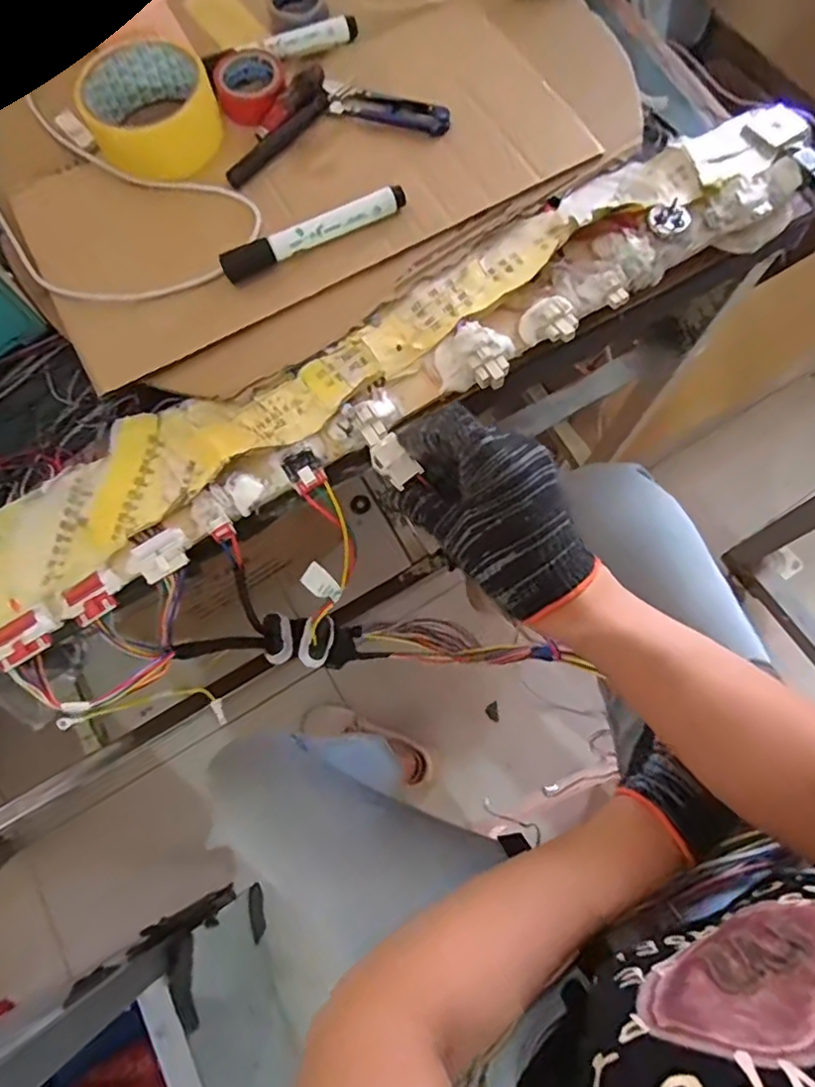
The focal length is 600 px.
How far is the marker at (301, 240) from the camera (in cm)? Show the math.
Edges: (222, 272), (404, 193)
True size parallel to the image plane ~ 13.2 cm
Apparent size = sqrt((404 - 222)**2 + (272 - 193)**2) = 198 px
Depth = focal length * true size / apparent size = 600 * 13.2 / 198 = 40.0 cm
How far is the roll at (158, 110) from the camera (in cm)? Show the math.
Edges: (77, 110), (220, 110)
True size parallel to the image plane ~ 10.2 cm
Apparent size = 220 - 77 = 143 px
Depth = focal length * true size / apparent size = 600 * 10.2 / 143 = 42.8 cm
